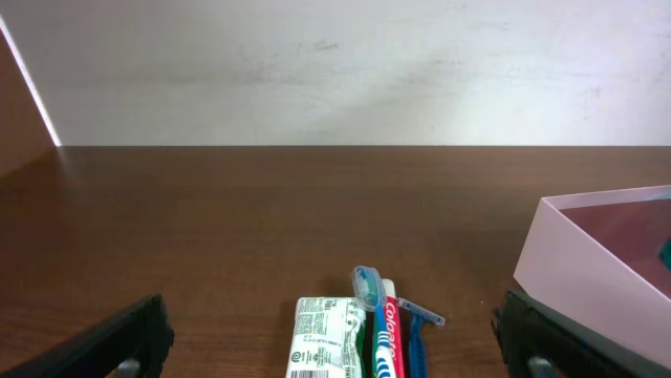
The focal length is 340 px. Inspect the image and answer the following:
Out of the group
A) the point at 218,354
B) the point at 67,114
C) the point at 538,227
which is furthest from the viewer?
the point at 67,114

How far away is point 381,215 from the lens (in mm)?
437

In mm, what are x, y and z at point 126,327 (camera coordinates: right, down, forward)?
(-48, 31, 76)

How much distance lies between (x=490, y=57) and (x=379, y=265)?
406mm

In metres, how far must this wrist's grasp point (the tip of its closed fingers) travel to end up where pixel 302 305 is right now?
0.194

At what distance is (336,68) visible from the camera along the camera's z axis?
1.862 ft

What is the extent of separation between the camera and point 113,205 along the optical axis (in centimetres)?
46.4

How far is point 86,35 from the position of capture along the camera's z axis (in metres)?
0.554

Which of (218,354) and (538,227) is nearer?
(218,354)

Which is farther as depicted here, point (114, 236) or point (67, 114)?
point (67, 114)

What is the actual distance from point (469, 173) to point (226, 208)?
0.366m

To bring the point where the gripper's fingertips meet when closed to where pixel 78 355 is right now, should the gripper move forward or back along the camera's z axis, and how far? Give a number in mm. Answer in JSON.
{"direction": "back", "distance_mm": 32}

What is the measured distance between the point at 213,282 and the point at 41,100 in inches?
22.00

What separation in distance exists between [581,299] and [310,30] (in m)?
0.495

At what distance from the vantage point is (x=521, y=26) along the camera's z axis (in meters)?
0.525

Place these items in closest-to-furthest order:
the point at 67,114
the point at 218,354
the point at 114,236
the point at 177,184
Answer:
the point at 218,354, the point at 114,236, the point at 177,184, the point at 67,114

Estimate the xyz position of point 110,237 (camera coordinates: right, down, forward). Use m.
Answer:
(-0.269, 0.057, 0.402)

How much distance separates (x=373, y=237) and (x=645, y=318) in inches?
9.51

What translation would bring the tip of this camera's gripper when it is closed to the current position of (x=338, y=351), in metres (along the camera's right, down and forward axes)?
(0.002, 0.080, 0.144)

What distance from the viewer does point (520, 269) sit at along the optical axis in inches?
12.87

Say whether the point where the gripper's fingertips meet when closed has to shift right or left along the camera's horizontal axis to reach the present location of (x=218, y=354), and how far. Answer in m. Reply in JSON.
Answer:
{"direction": "left", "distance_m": 0.093}

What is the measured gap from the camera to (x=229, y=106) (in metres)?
0.606

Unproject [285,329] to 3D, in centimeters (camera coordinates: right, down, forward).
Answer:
(-4.4, 11.8, 29.0)

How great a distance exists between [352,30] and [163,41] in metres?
0.311

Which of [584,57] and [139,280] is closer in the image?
[139,280]

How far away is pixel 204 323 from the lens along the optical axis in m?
0.295

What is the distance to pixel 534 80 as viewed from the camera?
22.21 inches
